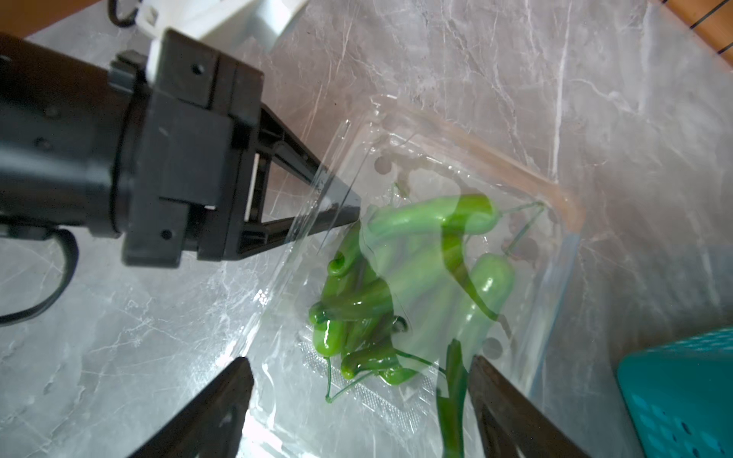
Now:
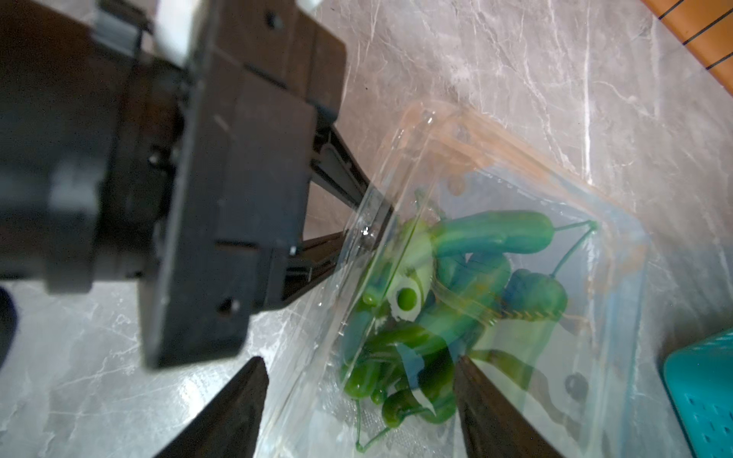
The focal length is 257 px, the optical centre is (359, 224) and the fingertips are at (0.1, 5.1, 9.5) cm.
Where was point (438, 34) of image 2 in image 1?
[407, 46]
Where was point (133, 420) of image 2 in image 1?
[138, 381]
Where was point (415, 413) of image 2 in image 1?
[374, 371]
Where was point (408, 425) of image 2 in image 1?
[369, 388]
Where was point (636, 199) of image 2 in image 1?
[607, 200]
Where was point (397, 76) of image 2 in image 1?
[364, 90]
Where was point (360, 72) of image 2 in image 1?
[330, 89]
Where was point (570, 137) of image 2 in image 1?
[538, 138]
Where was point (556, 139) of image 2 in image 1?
[522, 142]
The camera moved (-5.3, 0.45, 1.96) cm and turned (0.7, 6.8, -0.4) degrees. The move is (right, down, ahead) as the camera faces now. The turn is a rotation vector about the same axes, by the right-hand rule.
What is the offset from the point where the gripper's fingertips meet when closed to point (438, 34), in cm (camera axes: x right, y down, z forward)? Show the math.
In image 1: (407, 46)
Lens distortion: small
With the camera's turn undone = (407, 46) rotated by (-0.7, -6.8, 0.4) degrees = (377, 53)
Disparity in x = 377 - 438 = -61 px
Pixels from centre = 377 - 359 = 18 px
Depth = (focal length × move right - pixels from centre × move ahead) / disparity = (257 × (-5.3) - 18 × 1.96) / (-61) = (-1362.1 - 35.28) / (-61) = -1397.38 / (-61) = 22.9 cm
Right of the camera ≈ 7.1 cm
Down from the camera ≈ -15.8 cm
From the fingertips = (right, down, depth) - fingertips = (7.1, -15.8, 22.9) - (0.1, 5.1, 9.5) = (7.0, -20.9, 13.4) cm
Between the fingers? no
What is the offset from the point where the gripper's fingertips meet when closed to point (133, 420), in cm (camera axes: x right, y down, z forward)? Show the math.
In image 1: (138, 381)
Lens distortion: small
With the camera's turn undone = (138, 381) rotated by (-0.7, -6.8, 0.4) degrees = (75, 403)
Disparity in x = 75 - 133 = -58 px
Pixels from centre = 75 - 359 = -284 px
Depth = (focal length × move right - pixels from centre × move ahead) / disparity = (257 × (-5.3) - (-284) × 1.96) / (-58) = (-1362.1 - (-556.64)) / (-58) = -805.46 / (-58) = 13.9 cm
Right of the camera ≈ -12.3 cm
Down from the camera ≈ 9.9 cm
From the fingertips = (right, down, depth) - fingertips = (-12.3, 9.9, 13.9) - (0.1, 5.1, 9.5) = (-12.4, 4.8, 4.4) cm
Between the fingers? no
